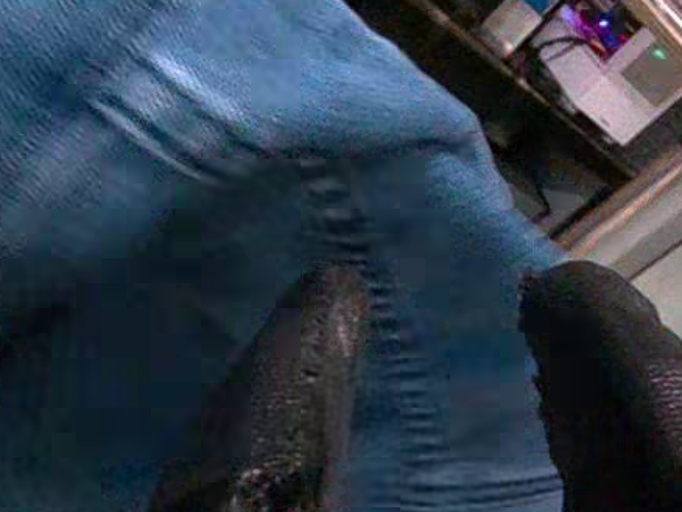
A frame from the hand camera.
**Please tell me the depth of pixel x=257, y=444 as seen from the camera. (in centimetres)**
Somewhere near 6.5 centimetres.

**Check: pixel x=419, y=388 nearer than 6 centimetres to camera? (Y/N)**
N.

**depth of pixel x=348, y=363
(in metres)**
Pixel x=348, y=363 sits about 0.080 metres away.

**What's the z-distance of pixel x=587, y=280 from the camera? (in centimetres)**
8.7 centimetres.

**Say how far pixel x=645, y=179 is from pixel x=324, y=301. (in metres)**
~0.414 metres

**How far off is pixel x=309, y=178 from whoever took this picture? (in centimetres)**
13.0 centimetres from the camera.

